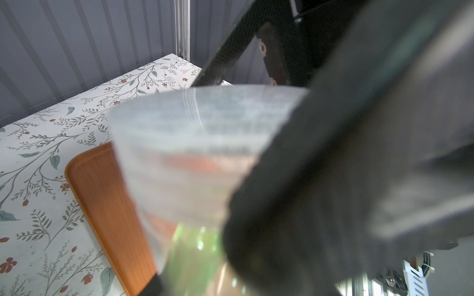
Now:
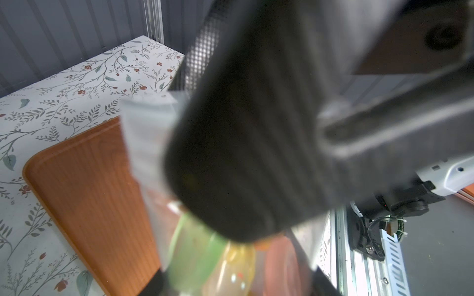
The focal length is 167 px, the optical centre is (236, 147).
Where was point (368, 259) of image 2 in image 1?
[388, 292]
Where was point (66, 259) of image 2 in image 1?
[93, 254]
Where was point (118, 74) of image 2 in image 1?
[148, 87]
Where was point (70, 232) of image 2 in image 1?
[98, 229]
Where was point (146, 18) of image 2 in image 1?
[176, 38]
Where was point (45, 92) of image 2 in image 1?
[87, 101]
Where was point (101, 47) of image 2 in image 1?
[135, 63]
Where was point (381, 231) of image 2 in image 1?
[404, 262]
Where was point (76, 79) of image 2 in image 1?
[113, 91]
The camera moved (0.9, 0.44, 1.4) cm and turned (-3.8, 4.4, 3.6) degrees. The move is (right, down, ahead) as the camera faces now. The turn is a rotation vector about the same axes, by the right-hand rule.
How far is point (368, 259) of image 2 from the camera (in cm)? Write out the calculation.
In image 1: (388, 292)
Lens distortion: small, but non-square pixels can throw off triangulation
Estimated depth ≈ 33.6 cm
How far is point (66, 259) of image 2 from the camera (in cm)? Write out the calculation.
In image 1: (93, 254)
Lens distortion: small, but non-square pixels can throw off triangulation
Estimated depth ≈ 22.6 cm
